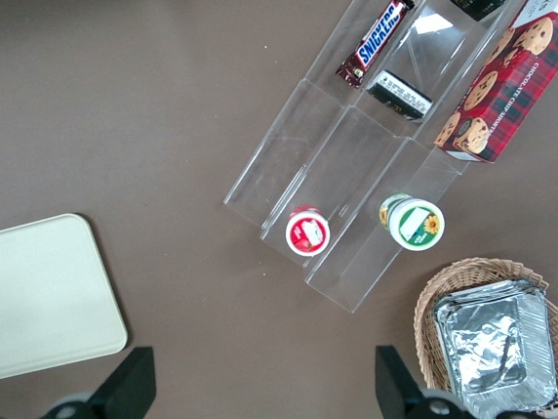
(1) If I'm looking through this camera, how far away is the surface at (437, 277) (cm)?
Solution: 58.0 cm
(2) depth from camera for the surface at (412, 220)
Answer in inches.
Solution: 15.2 in
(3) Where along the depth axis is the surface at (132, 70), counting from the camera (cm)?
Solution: 58.6 cm
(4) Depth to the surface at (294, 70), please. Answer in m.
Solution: 0.574 m
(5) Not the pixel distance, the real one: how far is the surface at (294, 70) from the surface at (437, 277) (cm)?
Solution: 37.8 cm
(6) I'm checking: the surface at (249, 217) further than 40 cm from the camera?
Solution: yep
